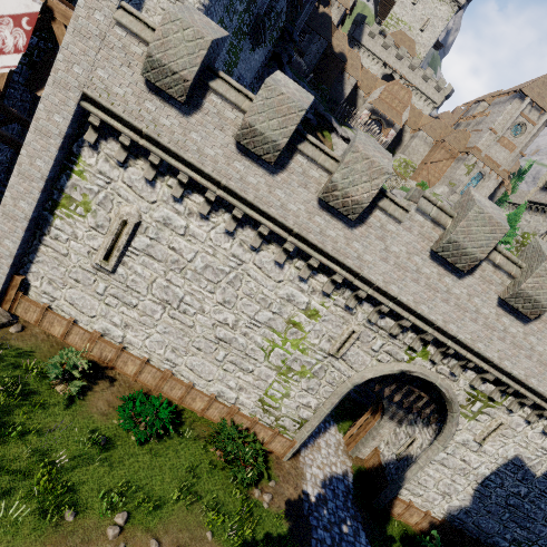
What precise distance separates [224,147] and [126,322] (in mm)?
7342

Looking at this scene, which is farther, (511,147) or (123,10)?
(511,147)

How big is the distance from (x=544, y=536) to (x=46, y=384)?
22.2m

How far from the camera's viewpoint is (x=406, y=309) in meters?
12.3

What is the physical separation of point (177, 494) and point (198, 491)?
76cm

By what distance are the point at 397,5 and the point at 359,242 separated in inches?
2934

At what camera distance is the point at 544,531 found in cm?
1610

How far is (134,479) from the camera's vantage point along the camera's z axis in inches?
421

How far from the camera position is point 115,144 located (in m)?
11.3

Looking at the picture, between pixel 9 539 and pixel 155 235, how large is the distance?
8651 mm

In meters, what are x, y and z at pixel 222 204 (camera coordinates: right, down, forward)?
(-1.69, -2.26, 11.81)

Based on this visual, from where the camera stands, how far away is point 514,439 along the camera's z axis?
14.4m

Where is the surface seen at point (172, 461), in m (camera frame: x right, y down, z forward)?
(-3.42, 6.35, 11.90)

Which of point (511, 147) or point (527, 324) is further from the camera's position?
point (511, 147)

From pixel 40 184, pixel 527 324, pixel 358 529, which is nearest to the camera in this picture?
pixel 40 184

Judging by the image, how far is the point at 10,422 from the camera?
10015 mm

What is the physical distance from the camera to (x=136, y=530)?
956 cm

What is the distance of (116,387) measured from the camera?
519 inches

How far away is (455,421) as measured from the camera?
13964mm

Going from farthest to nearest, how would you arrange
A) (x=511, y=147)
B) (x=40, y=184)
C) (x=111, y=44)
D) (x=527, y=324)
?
(x=511, y=147), (x=527, y=324), (x=40, y=184), (x=111, y=44)

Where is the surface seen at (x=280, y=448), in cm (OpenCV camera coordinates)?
(28, 734, 1477)

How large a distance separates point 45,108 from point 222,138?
5218 millimetres

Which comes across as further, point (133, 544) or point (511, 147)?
point (511, 147)
